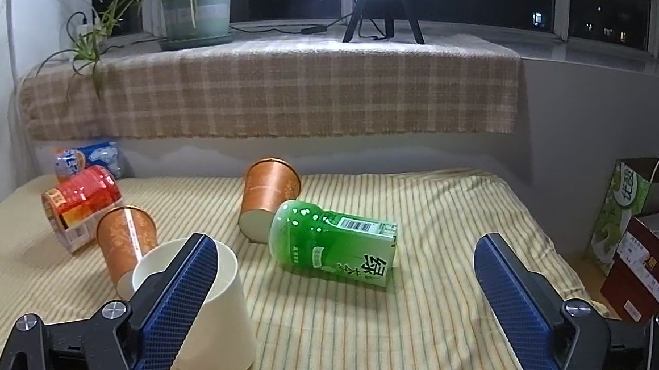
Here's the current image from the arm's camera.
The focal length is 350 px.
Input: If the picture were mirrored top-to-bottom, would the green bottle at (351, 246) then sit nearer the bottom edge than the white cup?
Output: yes
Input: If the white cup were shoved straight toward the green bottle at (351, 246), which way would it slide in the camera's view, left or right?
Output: right
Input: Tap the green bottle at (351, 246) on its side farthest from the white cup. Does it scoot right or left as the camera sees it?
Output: left
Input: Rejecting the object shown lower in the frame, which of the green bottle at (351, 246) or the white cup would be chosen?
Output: the green bottle
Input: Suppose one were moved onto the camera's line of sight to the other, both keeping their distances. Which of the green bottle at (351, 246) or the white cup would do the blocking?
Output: the white cup
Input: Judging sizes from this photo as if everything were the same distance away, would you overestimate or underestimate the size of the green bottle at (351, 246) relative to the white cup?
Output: underestimate
